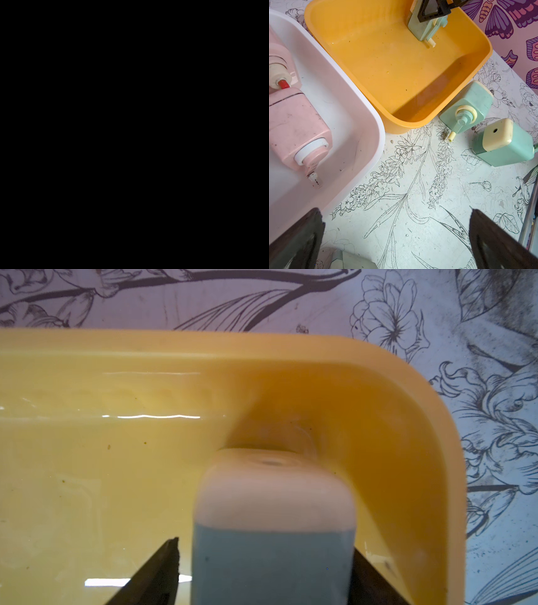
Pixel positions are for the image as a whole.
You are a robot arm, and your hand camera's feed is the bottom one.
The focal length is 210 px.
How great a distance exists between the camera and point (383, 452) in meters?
0.105

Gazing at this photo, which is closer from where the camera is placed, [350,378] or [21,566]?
[350,378]

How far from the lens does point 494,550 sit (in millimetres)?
170

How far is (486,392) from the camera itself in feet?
0.518

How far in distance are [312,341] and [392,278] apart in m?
0.123

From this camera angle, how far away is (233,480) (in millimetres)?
64

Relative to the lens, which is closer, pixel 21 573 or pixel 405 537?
pixel 405 537

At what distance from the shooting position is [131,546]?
138 millimetres

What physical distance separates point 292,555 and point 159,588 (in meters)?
0.052

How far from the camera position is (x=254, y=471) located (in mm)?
69

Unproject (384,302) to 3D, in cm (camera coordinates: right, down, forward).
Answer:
(7.7, -8.5, 14.5)

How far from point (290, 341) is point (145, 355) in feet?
0.154

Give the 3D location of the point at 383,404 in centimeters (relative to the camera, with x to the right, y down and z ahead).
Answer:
(4.4, -1.2, 8.5)

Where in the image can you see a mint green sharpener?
(273, 508)

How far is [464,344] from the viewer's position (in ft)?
0.502

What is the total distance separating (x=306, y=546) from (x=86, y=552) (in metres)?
0.159

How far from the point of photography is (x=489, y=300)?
0.152 metres
